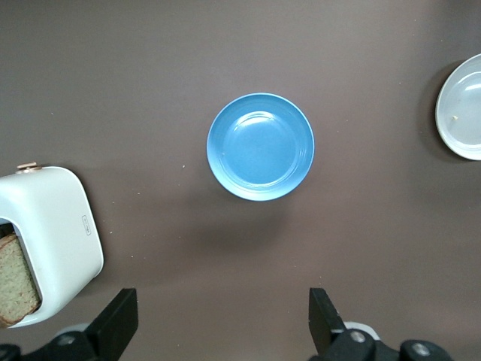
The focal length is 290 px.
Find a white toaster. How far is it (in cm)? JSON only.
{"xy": [43, 202], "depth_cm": 43.7}
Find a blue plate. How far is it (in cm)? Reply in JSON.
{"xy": [261, 137], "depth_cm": 55.1}
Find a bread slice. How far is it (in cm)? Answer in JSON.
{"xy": [19, 295], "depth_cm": 40.1}
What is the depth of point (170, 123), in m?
0.55
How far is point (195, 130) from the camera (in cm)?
55.1
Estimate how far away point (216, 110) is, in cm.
54.5
